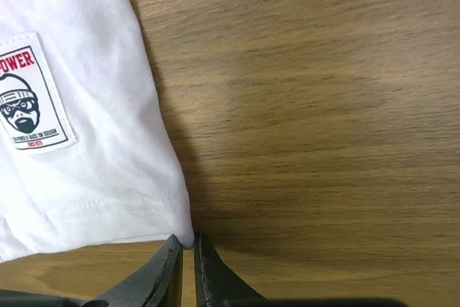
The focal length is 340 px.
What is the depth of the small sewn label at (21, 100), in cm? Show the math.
Real size ≈ 4.1 cm
Endpoints: (0, 43), (41, 152)
Apparent size = sqrt((41 - 0)^2 + (152 - 43)^2) = 116 px
Distance from the camera = focal length * real size / apparent size = 340 * 4.1 / 116 = 12.0 cm
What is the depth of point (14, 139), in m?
0.138
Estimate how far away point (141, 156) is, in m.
0.126
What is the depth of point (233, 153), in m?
0.125
